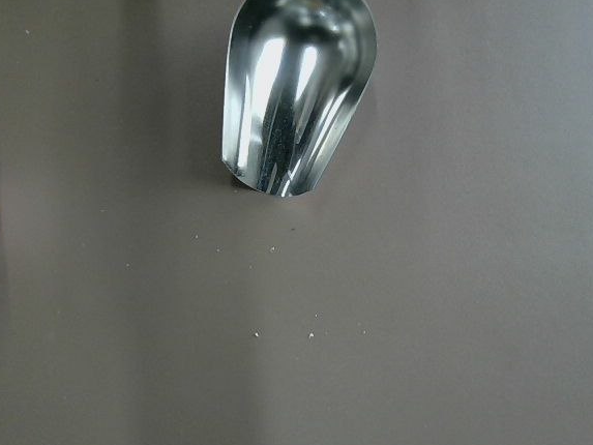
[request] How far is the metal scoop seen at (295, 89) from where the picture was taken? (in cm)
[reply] about 32.4 centimetres
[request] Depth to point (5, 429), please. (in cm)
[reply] about 35.6 centimetres
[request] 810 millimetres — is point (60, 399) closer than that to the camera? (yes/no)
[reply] yes
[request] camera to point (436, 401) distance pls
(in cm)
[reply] about 34.2 centimetres
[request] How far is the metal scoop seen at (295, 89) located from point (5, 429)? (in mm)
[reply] about 323 millimetres
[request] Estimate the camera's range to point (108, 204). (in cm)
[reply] about 35.4 centimetres
